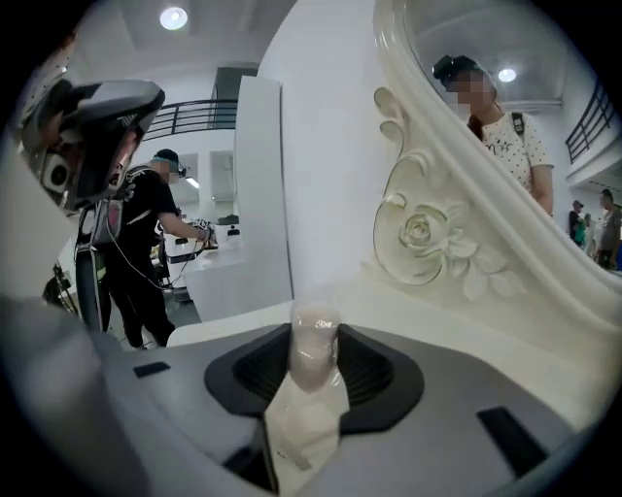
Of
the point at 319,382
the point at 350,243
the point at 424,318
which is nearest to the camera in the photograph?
the point at 319,382

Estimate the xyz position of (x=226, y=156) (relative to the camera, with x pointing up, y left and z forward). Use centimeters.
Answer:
(182.0, 166.0, 229.9)

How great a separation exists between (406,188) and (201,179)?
3258 millimetres

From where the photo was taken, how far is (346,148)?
0.302m

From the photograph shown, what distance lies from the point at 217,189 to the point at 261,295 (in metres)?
2.580

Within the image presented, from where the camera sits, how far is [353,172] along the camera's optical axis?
30.6cm

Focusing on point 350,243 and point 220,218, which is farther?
point 220,218

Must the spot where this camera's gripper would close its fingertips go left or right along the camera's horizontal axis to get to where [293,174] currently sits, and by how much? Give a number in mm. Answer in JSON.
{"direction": "left", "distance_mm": 83}

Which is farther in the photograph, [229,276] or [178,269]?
[178,269]

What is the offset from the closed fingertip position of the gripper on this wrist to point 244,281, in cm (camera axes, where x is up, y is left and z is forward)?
(-12.0, 39.1, 68.8)

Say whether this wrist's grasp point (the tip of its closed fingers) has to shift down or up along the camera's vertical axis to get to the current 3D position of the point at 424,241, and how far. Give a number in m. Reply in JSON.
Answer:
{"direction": "up", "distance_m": 0.065}

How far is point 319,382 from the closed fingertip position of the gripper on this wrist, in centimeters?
5.0

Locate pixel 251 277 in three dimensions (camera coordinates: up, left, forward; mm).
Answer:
(-151, 360, 807)

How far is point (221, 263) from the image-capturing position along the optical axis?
0.769 metres

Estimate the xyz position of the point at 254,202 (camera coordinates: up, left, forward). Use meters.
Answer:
(0.260, 0.315, 0.729)

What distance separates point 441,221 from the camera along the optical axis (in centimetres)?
13.6

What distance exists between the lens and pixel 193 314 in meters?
1.461

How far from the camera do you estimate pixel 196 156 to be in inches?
83.45

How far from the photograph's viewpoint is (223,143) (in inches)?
86.09

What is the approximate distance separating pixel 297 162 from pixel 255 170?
27.4 centimetres

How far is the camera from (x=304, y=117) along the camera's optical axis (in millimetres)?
448

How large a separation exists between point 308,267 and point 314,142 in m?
0.495

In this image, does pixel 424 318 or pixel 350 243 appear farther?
pixel 350 243

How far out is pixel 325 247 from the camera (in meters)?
0.494

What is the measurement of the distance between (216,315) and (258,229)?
597 mm

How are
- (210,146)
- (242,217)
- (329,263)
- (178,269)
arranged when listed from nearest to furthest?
(329,263)
(242,217)
(178,269)
(210,146)

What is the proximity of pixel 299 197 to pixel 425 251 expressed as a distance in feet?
1.804
